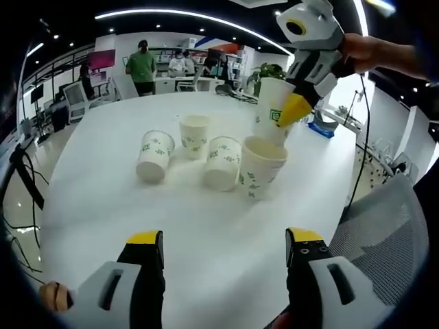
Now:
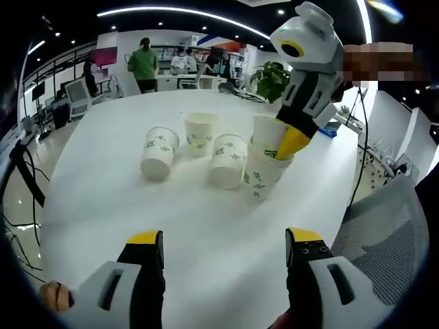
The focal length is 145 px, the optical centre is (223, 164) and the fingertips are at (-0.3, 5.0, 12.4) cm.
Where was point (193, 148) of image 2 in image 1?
[188, 151]
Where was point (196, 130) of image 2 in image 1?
[191, 133]
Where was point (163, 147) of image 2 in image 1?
[158, 150]
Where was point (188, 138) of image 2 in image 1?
[184, 141]
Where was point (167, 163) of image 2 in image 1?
[162, 166]
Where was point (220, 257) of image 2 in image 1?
[216, 257]
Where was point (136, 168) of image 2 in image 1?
[132, 171]
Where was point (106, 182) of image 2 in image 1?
[104, 185]
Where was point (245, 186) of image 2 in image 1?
[240, 187]
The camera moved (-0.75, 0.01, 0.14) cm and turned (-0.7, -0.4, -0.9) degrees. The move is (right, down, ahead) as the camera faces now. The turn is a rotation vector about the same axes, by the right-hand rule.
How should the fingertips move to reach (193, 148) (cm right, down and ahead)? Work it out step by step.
Same point in image 1: (188, 151)
Lens distortion: small
Corrected for the turn = (188, 151) rotated by (0.7, 0.4, 0.9) degrees = (189, 149)
Parallax in x = 189 - 193 = -4 px, too small to triangulate
Estimated depth: about 30.7 cm
Right of the camera: about -6.6 cm
Down from the camera: about -3.4 cm
Offset = (right, down, depth) - fingertips = (-6.6, -3.4, 30.7) - (-0.3, 5.0, 12.4) = (-6.3, -8.4, 18.3) cm
Would the fingertips close on that exact spot? no
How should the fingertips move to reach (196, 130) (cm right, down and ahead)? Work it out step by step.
Same point in image 1: (191, 133)
Lens distortion: small
Corrected for the turn = (191, 133) rotated by (0.7, 0.4, 0.9) degrees = (192, 131)
Parallax in x = 192 - 196 = -4 px, too small to triangulate
Estimated depth: about 27.6 cm
Right of the camera: about -5.3 cm
Down from the camera: about -6.6 cm
Offset = (right, down, depth) - fingertips = (-5.3, -6.6, 27.6) - (-0.3, 5.0, 12.4) = (-5.0, -11.6, 15.2) cm
Would the fingertips close on that exact spot? no
